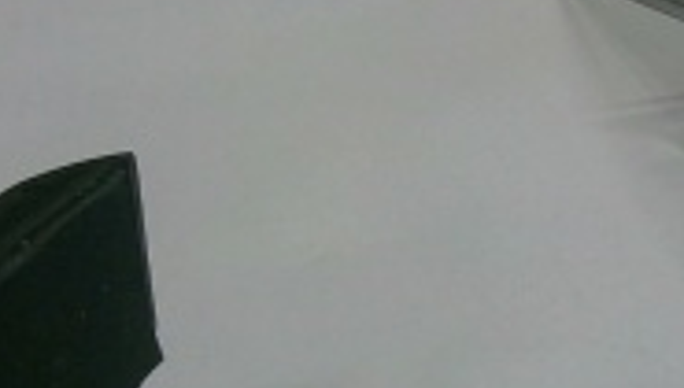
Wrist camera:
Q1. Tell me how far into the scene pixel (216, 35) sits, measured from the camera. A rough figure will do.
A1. It's about 31 cm away.

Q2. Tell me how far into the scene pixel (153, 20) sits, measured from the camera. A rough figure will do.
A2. It's about 31 cm away.

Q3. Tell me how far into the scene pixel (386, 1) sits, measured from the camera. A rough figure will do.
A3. It's about 32 cm away.

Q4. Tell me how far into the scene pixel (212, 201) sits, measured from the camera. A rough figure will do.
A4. It's about 24 cm away.

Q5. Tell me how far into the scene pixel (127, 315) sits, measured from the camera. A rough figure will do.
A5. It's about 9 cm away.

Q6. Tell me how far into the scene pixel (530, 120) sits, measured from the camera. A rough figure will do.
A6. It's about 26 cm away.

